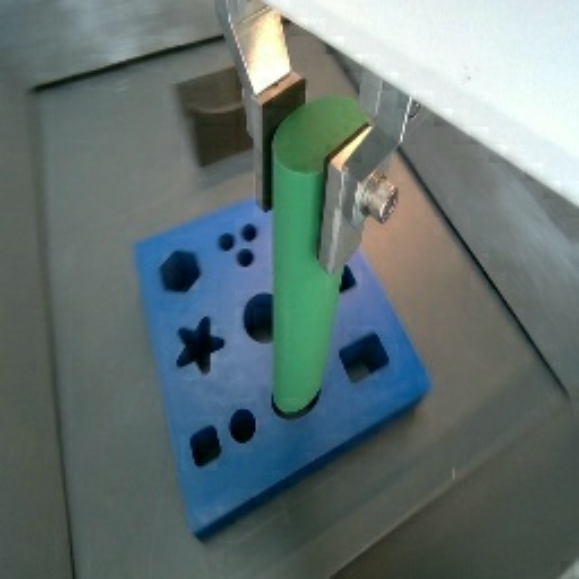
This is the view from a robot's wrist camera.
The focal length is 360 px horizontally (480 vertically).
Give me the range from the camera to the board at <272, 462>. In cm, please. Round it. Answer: 29 cm
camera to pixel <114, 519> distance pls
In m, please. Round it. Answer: 0.31 m
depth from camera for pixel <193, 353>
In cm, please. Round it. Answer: 36 cm
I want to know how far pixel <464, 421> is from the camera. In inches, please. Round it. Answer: 14 in
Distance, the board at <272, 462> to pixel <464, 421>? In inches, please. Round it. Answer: 8 in
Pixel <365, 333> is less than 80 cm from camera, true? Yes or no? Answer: Yes
